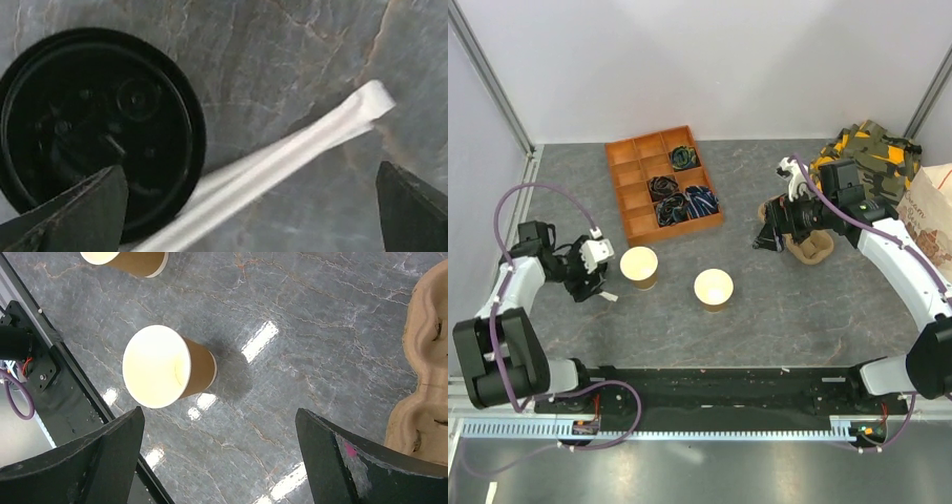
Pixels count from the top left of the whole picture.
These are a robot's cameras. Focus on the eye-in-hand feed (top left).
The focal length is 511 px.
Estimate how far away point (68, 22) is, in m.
0.223
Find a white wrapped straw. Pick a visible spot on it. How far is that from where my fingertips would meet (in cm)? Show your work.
Where the fingertips would meet: at (251, 178), depth ≈ 14.9 cm
White wrapped straw: at (263, 169), depth ≈ 21.9 cm
Forward = object depth - fingertip depth = 21.9 - 14.9 = 7.0 cm
Right of the fingertips ≈ 0.4 cm
Down from the fingertips ≈ 0.5 cm
Total distance = √(forward² + right² + down²) = √(7.0² + 0.4² + 0.5²) = 7.0 cm
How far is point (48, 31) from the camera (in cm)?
22.5
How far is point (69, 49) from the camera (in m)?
0.205
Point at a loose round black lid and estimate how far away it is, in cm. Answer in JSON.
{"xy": [95, 127], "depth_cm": 22.2}
